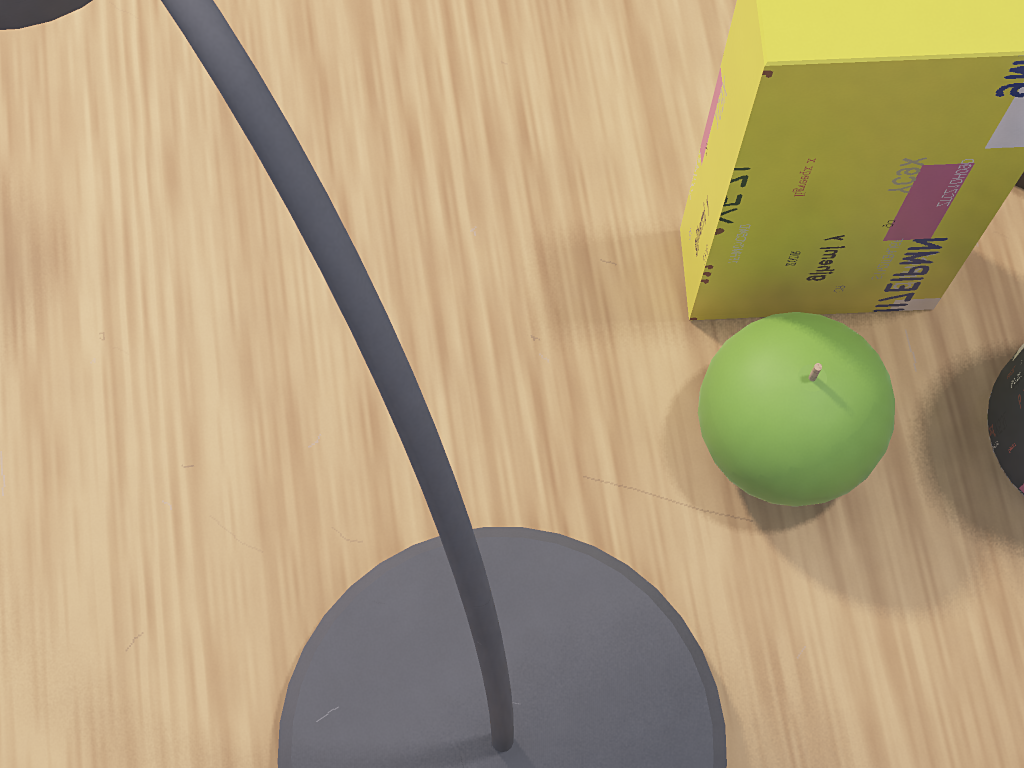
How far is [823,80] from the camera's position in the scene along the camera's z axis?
44.5 centimetres

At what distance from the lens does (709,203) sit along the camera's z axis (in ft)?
1.776

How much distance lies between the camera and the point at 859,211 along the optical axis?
0.523 metres

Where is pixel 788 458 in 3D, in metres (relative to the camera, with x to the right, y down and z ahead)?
(0.090, 0.024, 0.531)

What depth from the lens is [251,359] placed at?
23.46 inches

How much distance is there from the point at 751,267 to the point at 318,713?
210mm

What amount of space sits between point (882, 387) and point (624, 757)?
14.9 centimetres

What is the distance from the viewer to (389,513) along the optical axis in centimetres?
57.6

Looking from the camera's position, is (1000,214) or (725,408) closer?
(725,408)

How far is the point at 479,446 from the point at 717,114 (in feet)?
0.490

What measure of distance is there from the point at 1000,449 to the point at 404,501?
21.2 centimetres

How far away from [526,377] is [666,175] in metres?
0.099

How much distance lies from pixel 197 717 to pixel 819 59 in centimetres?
29.8

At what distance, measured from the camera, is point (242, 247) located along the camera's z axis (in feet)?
2.006

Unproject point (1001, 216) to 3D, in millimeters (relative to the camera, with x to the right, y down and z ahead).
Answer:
(187, -64, 620)

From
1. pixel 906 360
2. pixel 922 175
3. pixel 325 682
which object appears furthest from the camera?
pixel 906 360

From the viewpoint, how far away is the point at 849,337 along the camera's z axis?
1.781 ft

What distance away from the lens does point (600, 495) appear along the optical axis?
1.901 ft

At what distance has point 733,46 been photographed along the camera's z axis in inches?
18.97

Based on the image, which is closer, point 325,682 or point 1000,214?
point 325,682

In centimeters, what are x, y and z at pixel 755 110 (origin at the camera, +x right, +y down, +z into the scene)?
(6.9, -7.7, 45.8)

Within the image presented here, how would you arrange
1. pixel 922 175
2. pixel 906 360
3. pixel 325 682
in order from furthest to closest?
pixel 906 360 > pixel 325 682 > pixel 922 175
